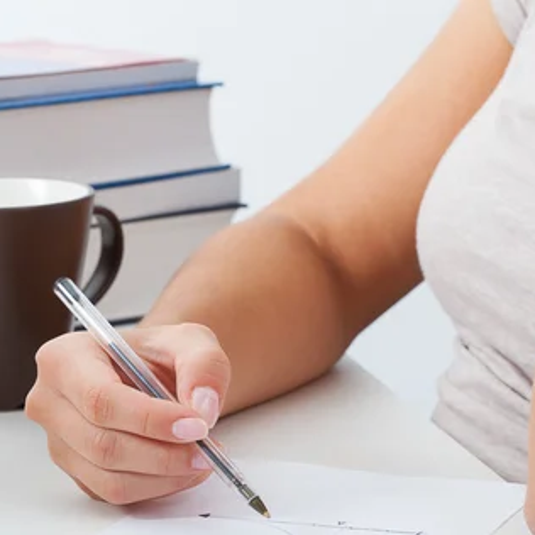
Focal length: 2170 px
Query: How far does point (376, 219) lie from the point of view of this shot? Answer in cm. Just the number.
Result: 110.5
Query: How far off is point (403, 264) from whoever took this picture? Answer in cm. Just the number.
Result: 111.6
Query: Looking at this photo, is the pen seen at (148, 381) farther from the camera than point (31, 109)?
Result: nope
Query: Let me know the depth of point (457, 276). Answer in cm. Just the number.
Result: 103.8
